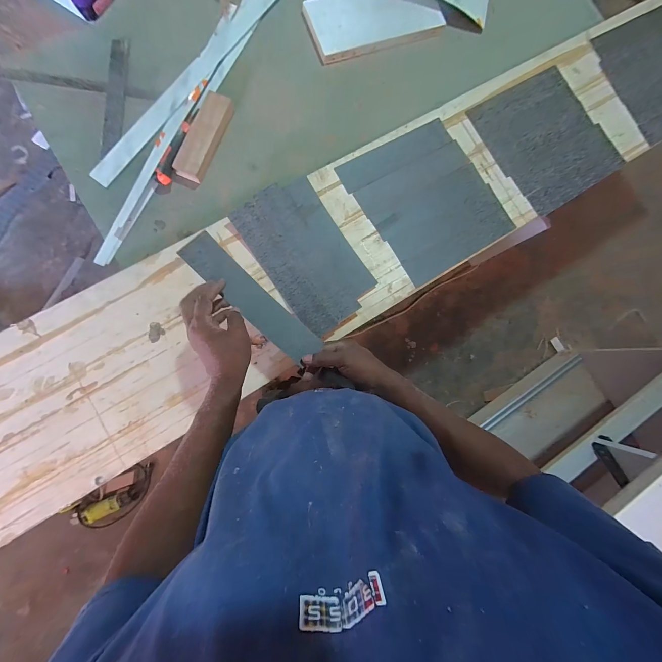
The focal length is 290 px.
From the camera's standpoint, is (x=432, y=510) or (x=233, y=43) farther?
(x=233, y=43)

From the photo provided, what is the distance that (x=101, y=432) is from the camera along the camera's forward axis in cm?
50.4

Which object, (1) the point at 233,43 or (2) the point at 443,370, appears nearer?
(1) the point at 233,43

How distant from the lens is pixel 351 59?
0.639 metres

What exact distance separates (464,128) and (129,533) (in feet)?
2.916

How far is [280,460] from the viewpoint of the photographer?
29.6 cm

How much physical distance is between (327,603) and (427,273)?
0.543 m

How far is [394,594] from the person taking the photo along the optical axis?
0.166m

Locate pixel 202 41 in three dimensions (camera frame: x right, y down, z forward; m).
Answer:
(-0.271, -0.613, 0.618)

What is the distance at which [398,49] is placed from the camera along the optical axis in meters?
0.641

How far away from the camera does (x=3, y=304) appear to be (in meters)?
1.286

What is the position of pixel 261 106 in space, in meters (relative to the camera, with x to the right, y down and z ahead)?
(-0.146, -0.469, 0.609)

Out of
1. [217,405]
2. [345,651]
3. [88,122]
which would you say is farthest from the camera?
[88,122]

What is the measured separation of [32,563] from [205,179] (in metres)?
1.841

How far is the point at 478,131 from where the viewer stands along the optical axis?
0.647m

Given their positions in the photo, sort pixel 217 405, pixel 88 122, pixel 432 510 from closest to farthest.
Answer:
pixel 432 510, pixel 217 405, pixel 88 122

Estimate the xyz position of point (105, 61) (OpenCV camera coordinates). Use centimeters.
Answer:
(-45.4, -54.2, 58.8)

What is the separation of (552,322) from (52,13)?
2034mm

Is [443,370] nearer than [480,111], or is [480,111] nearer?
[480,111]

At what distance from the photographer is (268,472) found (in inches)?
11.28

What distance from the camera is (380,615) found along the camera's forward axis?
15.6cm

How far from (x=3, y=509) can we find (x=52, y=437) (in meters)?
0.128

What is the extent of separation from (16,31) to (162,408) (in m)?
0.818
